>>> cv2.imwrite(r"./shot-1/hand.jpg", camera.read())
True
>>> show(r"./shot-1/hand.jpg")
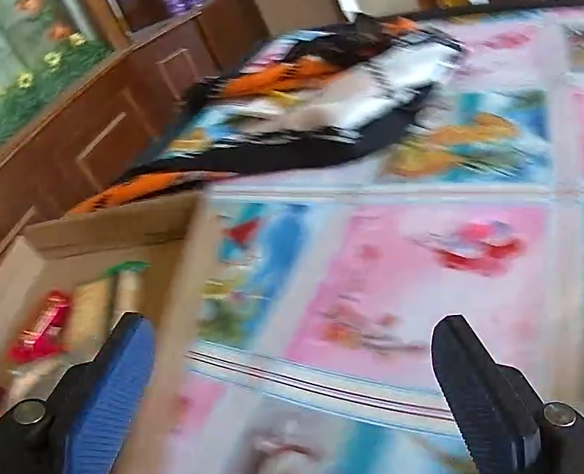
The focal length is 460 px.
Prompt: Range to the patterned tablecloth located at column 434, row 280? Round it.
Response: Its depth is about 24 centimeters.

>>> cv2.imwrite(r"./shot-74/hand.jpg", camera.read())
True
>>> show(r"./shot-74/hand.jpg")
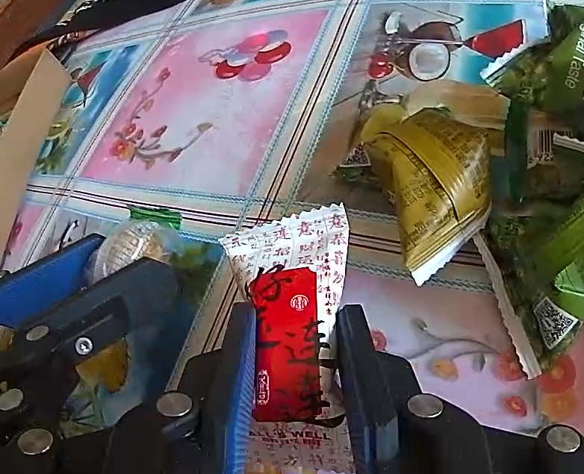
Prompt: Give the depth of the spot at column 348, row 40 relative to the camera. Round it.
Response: I'd estimate 21 centimeters.

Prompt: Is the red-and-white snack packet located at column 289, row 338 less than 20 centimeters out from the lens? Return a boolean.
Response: true

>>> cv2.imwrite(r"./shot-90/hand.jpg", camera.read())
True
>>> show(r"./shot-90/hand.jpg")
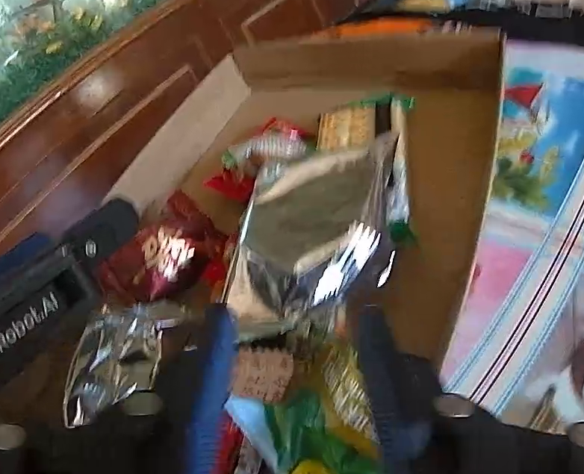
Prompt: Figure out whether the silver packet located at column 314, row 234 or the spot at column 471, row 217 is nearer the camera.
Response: Closer: the silver packet located at column 314, row 234

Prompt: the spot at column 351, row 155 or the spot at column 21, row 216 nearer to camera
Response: That would be the spot at column 351, row 155.

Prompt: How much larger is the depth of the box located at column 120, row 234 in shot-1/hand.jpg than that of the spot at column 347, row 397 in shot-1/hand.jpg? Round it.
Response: Approximately 14 centimeters.

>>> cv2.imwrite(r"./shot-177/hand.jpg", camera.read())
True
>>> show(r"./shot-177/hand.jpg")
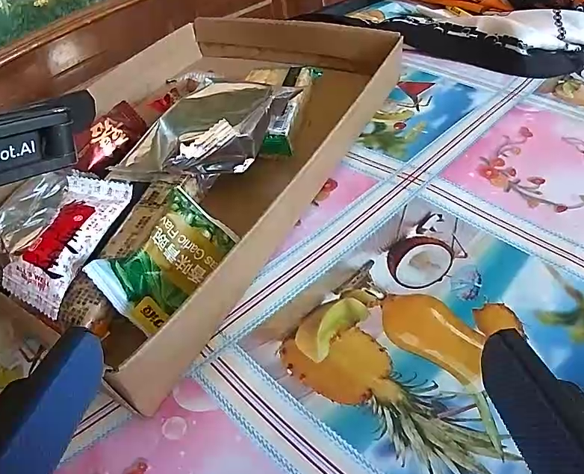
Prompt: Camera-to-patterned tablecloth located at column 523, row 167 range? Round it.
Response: Somewhere near 25 centimeters.

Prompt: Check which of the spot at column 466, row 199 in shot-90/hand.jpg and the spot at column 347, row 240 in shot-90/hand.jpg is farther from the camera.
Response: It would be the spot at column 466, row 199 in shot-90/hand.jpg.

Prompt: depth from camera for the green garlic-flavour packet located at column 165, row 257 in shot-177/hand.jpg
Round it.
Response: Approximately 19 centimeters.

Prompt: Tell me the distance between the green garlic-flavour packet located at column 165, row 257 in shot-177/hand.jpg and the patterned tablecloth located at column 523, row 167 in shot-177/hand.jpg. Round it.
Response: It's about 21 centimeters.

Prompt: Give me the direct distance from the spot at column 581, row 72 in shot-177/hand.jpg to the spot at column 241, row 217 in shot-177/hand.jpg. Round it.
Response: Estimated: 34 centimeters.

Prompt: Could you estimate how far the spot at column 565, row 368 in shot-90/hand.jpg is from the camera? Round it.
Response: Maybe 14 centimeters.

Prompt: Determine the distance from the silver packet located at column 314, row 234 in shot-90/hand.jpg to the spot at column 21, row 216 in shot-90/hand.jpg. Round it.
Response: Looks like 89 centimeters.

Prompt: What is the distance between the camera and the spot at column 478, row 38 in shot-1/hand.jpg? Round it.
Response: Estimated at 43 centimeters.

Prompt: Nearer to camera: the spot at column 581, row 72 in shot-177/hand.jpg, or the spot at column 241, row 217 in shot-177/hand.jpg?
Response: Closer: the spot at column 241, row 217 in shot-177/hand.jpg

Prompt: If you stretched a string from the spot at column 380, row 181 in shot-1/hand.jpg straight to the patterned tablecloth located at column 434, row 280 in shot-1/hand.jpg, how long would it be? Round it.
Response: They're about 10 centimeters apart.

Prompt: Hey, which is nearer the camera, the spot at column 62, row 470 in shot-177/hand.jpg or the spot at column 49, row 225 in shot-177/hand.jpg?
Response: Pretty sure it's the spot at column 62, row 470 in shot-177/hand.jpg.

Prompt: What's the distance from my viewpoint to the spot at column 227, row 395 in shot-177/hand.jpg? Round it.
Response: It's 17 centimeters away.

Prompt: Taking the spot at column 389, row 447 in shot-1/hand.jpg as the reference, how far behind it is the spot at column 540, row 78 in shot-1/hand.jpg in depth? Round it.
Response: The spot at column 540, row 78 in shot-1/hand.jpg is 15 centimeters farther back.

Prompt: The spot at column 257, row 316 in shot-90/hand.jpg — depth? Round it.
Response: Approximately 15 centimeters.

